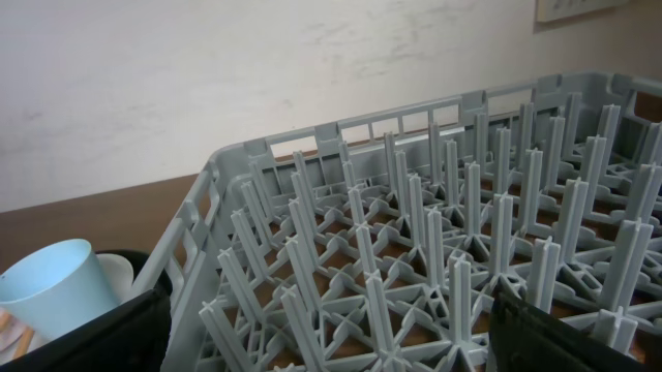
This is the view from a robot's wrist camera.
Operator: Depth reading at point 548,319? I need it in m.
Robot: 0.074
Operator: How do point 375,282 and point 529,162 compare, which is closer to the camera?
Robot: point 375,282
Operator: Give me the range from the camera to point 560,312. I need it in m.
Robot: 0.243
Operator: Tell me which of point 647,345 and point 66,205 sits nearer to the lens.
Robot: point 647,345
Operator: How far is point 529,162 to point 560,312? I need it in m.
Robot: 0.131
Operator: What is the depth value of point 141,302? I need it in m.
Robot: 0.082
